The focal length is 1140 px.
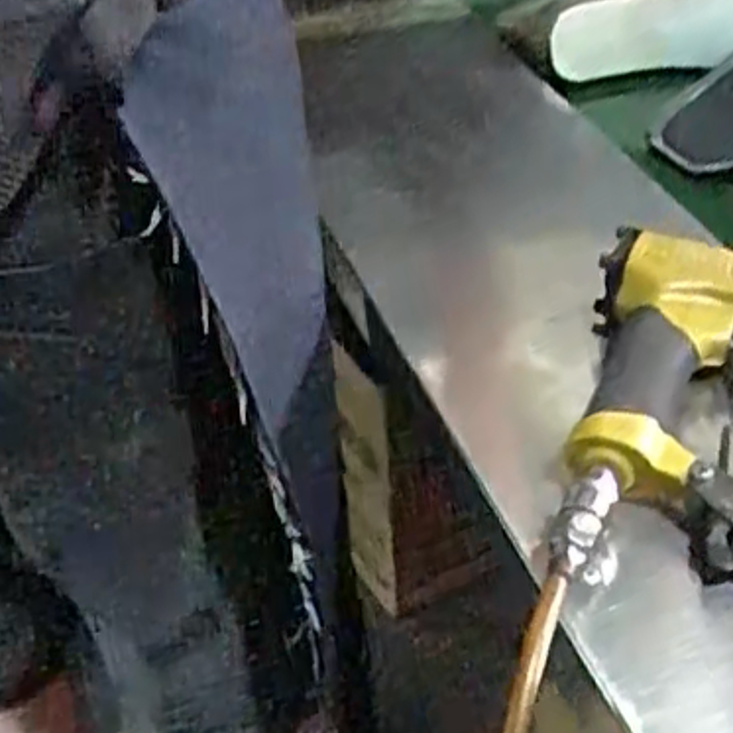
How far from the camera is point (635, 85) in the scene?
939 millimetres

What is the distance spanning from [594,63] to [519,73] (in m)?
0.075

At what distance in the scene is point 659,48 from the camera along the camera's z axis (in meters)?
1.019

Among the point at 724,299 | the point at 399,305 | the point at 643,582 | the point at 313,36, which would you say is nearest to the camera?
the point at 643,582

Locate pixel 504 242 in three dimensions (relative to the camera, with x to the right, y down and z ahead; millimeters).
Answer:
(127, -115, 1049)

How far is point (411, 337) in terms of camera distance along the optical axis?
1093 mm

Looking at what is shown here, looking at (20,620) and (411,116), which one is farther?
(411,116)

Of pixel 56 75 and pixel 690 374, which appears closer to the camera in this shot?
pixel 56 75

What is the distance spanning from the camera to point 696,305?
1.906ft

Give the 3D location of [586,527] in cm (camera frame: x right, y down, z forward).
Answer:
(9.5, 6.9, 48.8)

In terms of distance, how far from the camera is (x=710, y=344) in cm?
57.6

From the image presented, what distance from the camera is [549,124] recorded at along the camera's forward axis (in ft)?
3.222

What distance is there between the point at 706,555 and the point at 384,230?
599 mm

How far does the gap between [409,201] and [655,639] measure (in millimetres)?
618

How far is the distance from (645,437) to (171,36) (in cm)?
27.6

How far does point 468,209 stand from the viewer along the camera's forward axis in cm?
102.4

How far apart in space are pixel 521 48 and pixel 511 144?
3.31 inches

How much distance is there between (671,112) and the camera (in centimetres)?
89.4

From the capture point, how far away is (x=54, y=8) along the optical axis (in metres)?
0.467

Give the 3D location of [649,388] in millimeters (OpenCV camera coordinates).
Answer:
(144, 11, 577)

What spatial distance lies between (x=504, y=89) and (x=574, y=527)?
0.568 meters

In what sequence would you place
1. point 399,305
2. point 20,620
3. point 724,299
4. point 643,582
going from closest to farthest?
1. point 643,582
2. point 724,299
3. point 20,620
4. point 399,305

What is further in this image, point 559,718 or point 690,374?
point 559,718
